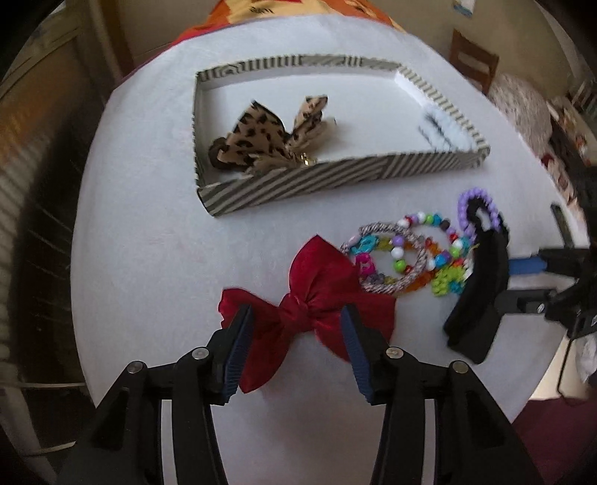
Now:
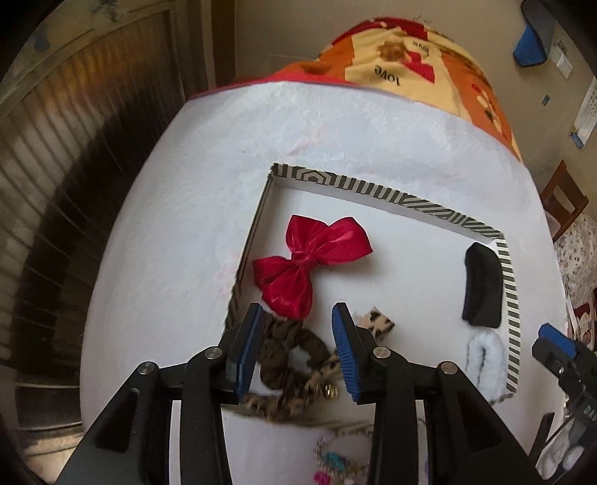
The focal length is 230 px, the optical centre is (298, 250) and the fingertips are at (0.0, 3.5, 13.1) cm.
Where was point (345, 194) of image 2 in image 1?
[257, 74]
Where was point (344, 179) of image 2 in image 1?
[251, 62]
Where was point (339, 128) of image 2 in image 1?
[236, 48]
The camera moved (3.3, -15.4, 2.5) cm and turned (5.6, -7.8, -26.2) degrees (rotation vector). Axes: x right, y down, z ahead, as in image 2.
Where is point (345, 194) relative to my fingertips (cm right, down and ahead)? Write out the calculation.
In image 1: (257, 74)
Lens distortion: too large to triangulate
Estimated depth ~ 24.6 cm
Right of the camera ~ 5.2 cm
Down from the camera ~ -6.2 cm
From the fingertips = (right, down, depth) - fingertips = (5.2, -6.2, 24.6) - (0.0, 3.5, 13.1) = (5.2, -9.7, 11.5) cm
Between the fingers? no
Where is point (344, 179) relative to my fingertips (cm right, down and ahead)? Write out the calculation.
In image 1: (251, 62)
Lens distortion: too large to triangulate
Estimated depth ~ 22.6 cm
Right of the camera ~ 4.7 cm
Down from the camera ~ -7.3 cm
From the fingertips = (right, down, depth) - fingertips = (4.7, -7.3, 22.6) - (0.0, 3.5, 13.1) = (4.7, -10.8, 9.5) cm
Between the fingers? no
